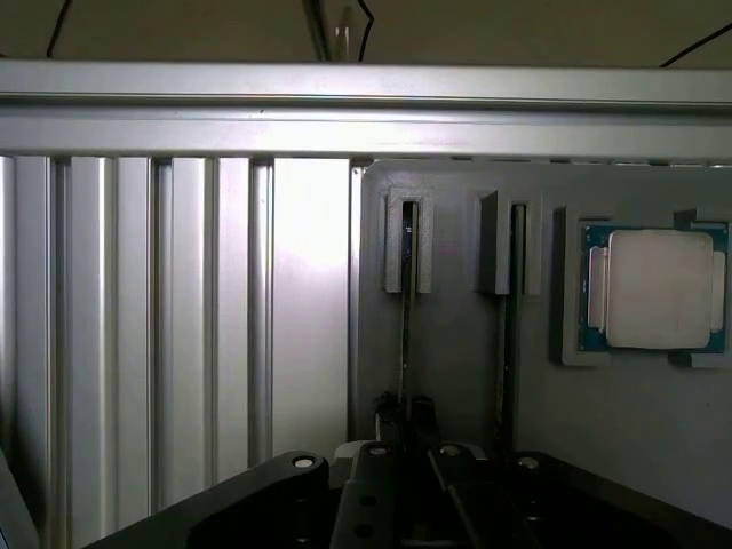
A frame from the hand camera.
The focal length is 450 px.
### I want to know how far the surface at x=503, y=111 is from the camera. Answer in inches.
7.1 inches.

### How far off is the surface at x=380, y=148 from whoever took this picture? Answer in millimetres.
177 millimetres.

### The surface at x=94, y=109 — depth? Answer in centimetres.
17.8 centimetres.

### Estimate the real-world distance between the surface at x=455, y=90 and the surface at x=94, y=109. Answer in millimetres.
144 millimetres.

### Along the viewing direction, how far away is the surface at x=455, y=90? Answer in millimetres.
177 millimetres.

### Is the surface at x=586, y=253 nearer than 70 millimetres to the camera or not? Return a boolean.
False

